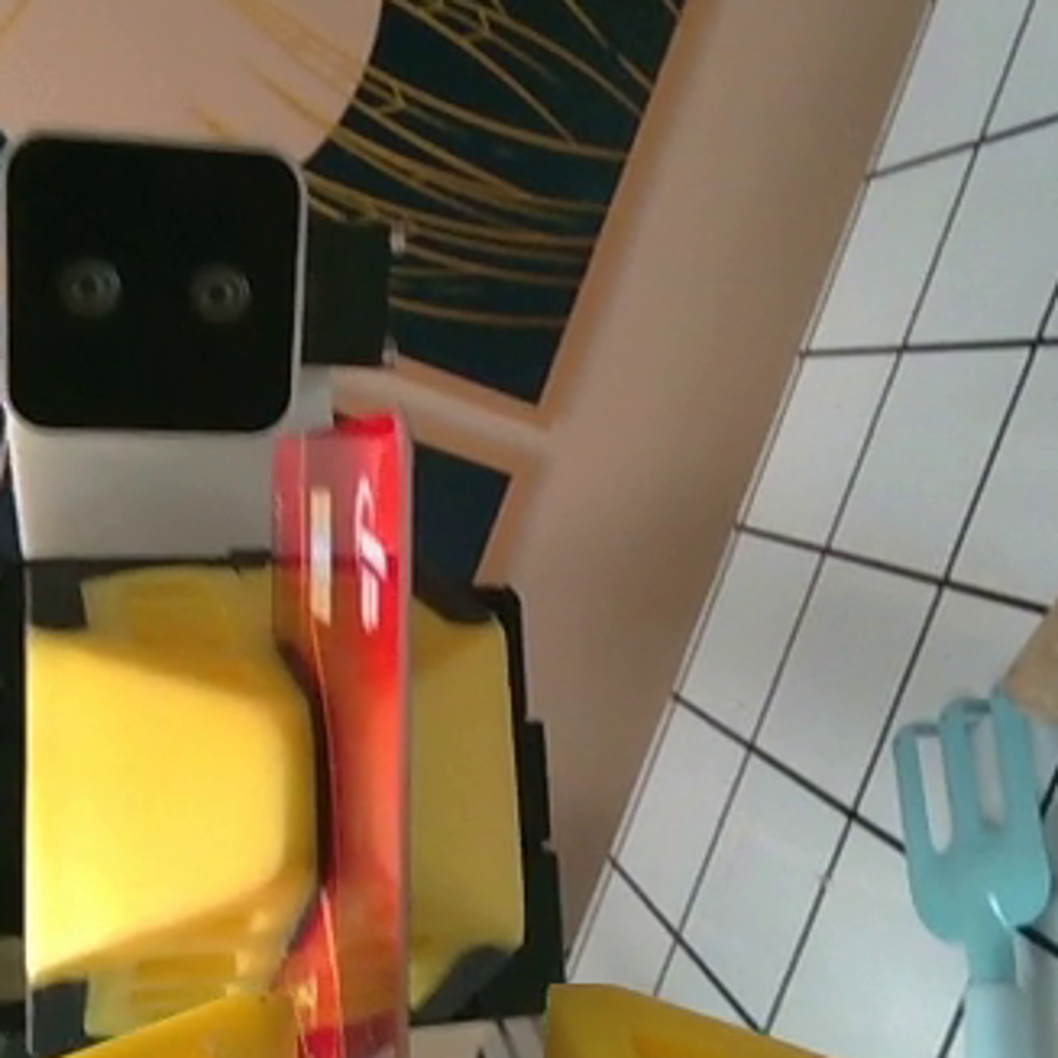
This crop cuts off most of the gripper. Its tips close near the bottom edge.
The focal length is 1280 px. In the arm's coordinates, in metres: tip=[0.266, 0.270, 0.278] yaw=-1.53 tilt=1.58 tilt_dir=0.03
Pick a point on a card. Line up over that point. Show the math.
Card: pixel (347, 765)
Going straight down, the gripper lands: right of the image
Gap right in the image ≈ 0.012 m (as if seen from straight overhead; perspective puts the point's pixel left of the landing spot)
Gap up in the image ≈ 0.016 m
Image right, in the arm's axes = (cos(yaw), sin(yaw)) = (cos(-1.53), sin(-1.53)) = (0.041, -0.999)
Image up, in the arm's axes = (-sin(yaw), cos(yaw)) = (0.999, 0.041)
Move = gap right · image right + gap up · image up = 0.012 · (0.041, -0.999) + 0.016 · (0.999, 0.041) = (0.016, -0.011) m
New position = tip + move = (0.266, 0.270) + (0.016, -0.011) = (0.282, 0.259) m
Distance to move = √(0.016² + (-0.011)²) = 0.019 m
Lined up before moving (within 0.02 m)? 0.019 < 0.02, so yes
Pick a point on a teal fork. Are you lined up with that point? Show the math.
Teal fork: pixel (978, 829)
Going straight down, the gripper lands: right of the image
Gap right in the image ≈ -0.091 m
Gap up in the image ≈ 0.260 m
Image right, in the arm's axes = (cos(yaw), sin(yaw)) = (cos(-1.53), sin(-1.53)) = (0.041, -0.999)
Image up, in the arm's axes = (-sin(yaw), cos(yaw)) = (0.999, 0.041)
Move = gap right · image right + gap up · image up = -0.091 · (0.041, -0.999) + 0.260 · (0.999, 0.041) = (0.256, 0.102) m
New position = tip + move = (0.266, 0.270) + (0.256, 0.102) = (0.522, 0.372) m
Distance to move = √(0.256² + 0.102²) = 0.276 m
Lined up (within 0.02 m)? 0.276 ≥ 0.02, so no
